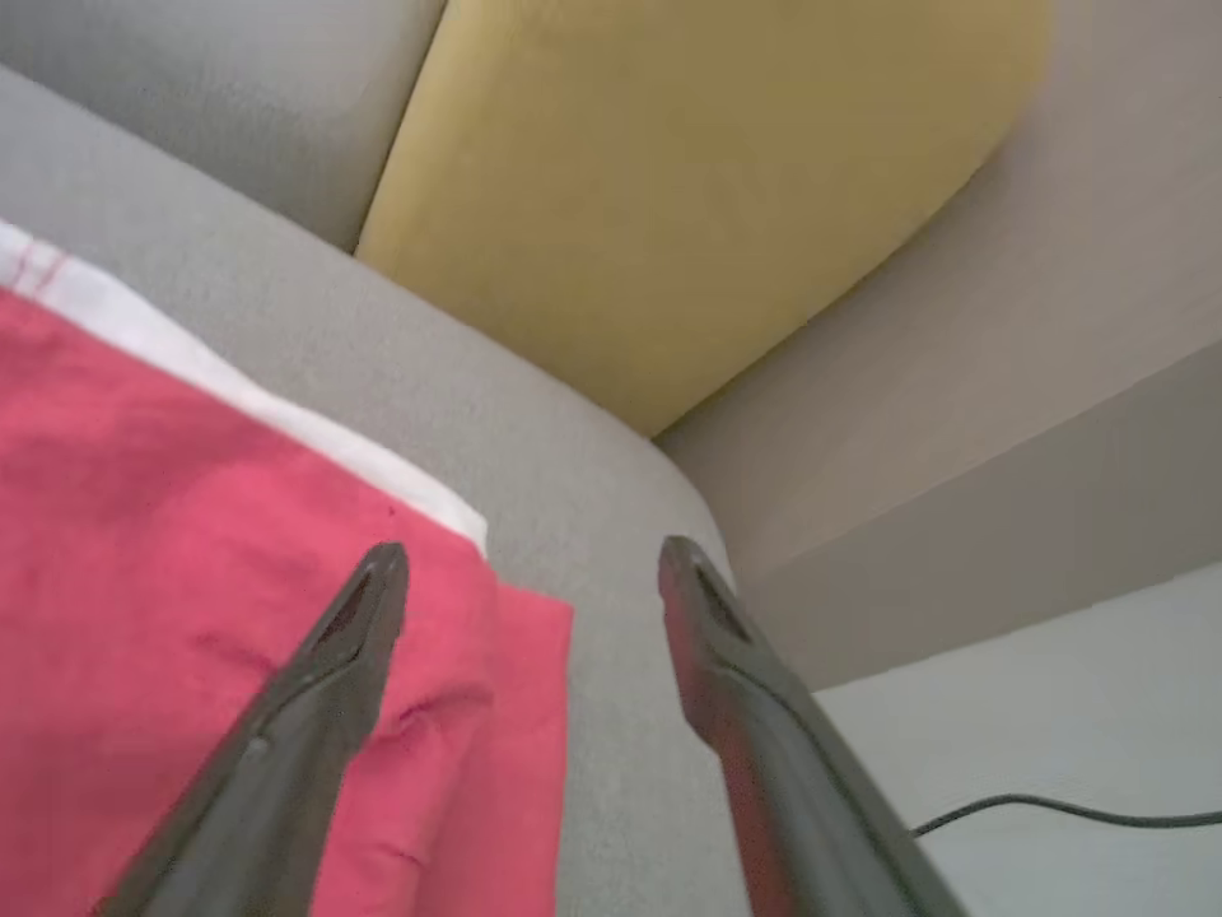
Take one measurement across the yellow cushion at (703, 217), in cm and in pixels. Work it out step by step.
Physical size ≈ 37.1 cm
Edge pixels: (368, 217), (928, 217)
Apparent size = 928 − 368 = 560 px
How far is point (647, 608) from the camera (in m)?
0.326
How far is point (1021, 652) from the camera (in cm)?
50.3
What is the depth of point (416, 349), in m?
0.321
